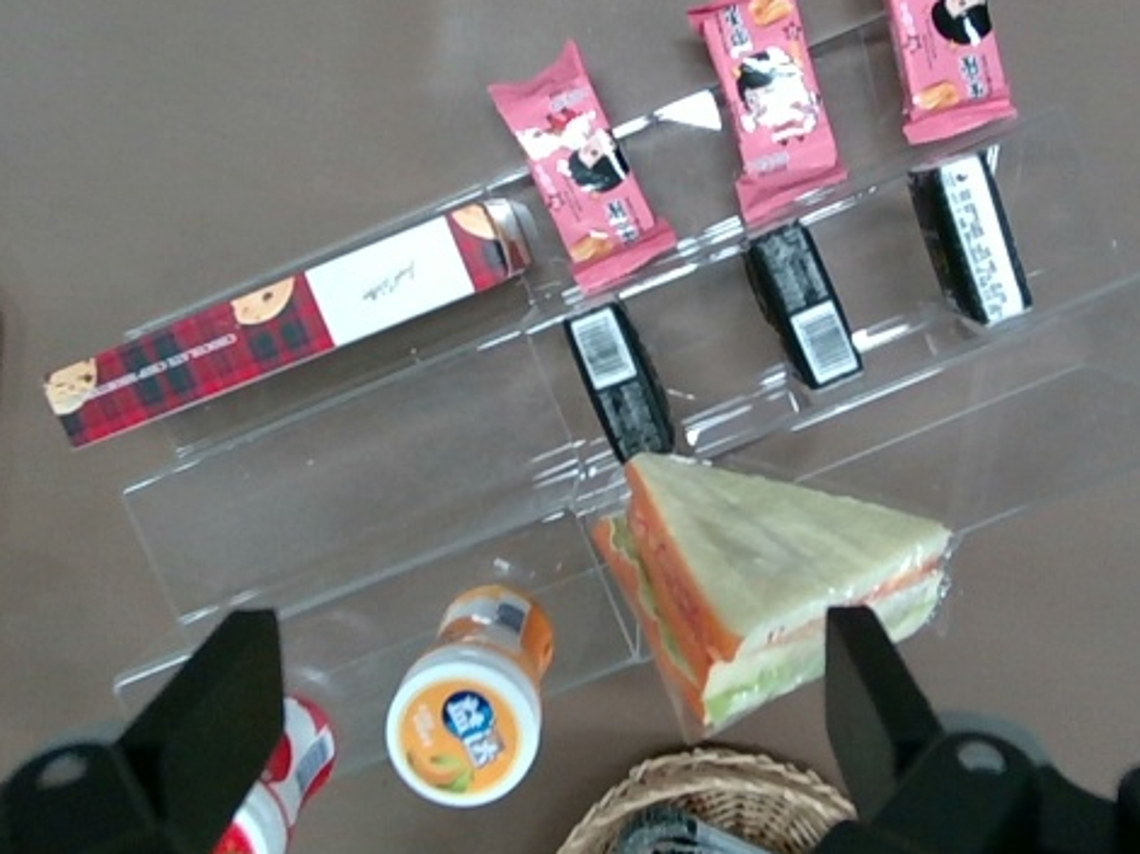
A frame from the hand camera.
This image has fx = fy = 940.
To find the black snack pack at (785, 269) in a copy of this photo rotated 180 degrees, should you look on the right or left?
left
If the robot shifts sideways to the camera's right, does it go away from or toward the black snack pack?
toward
